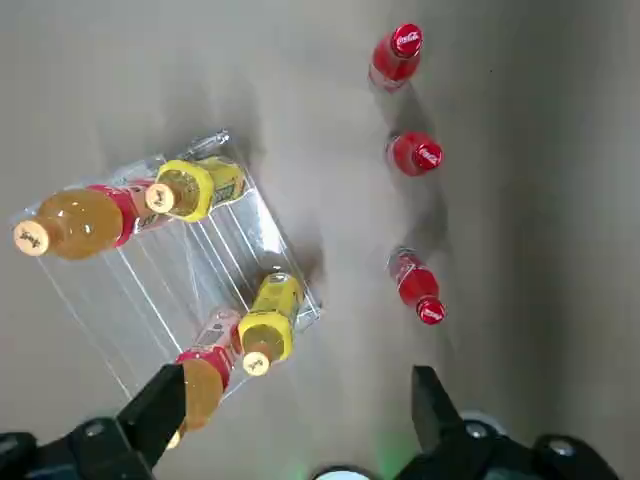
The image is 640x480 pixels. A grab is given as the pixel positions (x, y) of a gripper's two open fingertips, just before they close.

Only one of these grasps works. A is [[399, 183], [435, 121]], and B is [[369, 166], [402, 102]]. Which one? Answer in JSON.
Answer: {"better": "A", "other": "misses"}

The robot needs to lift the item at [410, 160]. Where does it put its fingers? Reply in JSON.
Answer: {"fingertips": [[397, 179], [441, 127]]}

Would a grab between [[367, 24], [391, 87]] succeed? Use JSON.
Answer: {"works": false, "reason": "slips"}

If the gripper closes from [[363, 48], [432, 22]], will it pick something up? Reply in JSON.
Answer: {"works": true}

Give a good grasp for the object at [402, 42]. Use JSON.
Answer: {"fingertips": [[375, 37], [422, 69]]}

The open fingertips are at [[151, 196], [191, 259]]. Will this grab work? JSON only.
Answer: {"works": false, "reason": "slips"}

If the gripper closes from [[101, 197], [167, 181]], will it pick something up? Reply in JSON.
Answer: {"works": false, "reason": "finger_hits_object"}

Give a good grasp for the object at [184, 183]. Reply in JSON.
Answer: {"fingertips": [[152, 162], [190, 229]]}

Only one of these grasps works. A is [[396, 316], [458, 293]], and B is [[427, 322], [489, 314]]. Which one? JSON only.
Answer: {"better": "A", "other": "slips"}

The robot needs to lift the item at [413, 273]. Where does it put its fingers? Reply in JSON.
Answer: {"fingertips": [[404, 308], [443, 289]]}

